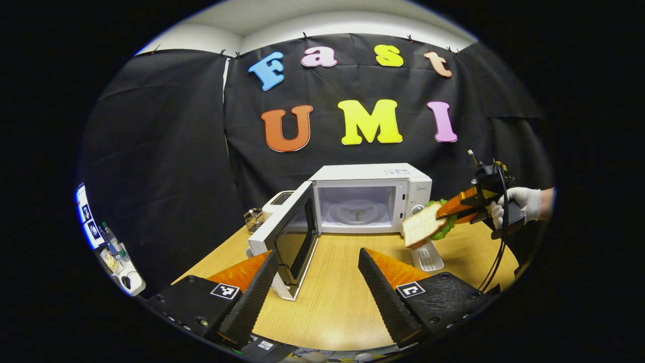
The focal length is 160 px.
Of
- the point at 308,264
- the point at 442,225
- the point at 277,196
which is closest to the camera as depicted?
the point at 442,225

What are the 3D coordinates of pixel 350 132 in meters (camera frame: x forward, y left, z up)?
(0.796, -0.149, 0.310)

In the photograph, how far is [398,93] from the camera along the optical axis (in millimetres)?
684

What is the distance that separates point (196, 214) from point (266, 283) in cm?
86.3

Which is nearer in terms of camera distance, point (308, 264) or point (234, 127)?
point (308, 264)

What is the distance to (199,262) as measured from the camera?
1.239ft

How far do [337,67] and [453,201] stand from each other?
927mm

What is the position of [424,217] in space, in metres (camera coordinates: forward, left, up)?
(0.283, -0.215, -0.078)

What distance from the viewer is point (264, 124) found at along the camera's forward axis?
0.806 m

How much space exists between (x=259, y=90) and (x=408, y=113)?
0.862 m

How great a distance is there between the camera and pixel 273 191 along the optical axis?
0.896 m

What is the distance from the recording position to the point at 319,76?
2.353 feet

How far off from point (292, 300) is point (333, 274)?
141mm

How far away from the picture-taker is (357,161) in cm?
82.8

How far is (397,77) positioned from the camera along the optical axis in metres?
0.650

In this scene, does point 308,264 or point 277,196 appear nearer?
point 308,264

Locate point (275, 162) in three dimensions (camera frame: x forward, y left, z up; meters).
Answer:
(0.853, 0.257, 0.136)

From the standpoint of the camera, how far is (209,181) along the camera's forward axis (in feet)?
2.413

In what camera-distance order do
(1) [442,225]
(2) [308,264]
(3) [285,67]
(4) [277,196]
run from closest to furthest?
(1) [442,225], (2) [308,264], (4) [277,196], (3) [285,67]

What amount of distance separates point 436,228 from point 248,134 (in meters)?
0.953

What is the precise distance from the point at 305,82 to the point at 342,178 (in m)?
0.683

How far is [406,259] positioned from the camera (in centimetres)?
38.2

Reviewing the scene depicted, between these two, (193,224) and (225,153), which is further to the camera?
(225,153)
